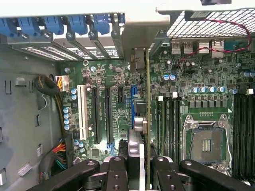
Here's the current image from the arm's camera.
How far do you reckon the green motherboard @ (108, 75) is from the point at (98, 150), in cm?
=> roughly 12.3 cm
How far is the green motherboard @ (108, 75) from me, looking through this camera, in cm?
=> That's 24.9 cm.
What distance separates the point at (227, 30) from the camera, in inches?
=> 7.2 in or so.
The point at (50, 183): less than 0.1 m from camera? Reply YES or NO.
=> YES
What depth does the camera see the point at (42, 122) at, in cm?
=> Somewhere near 20.8 cm.
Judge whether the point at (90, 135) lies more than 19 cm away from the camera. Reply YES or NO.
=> YES
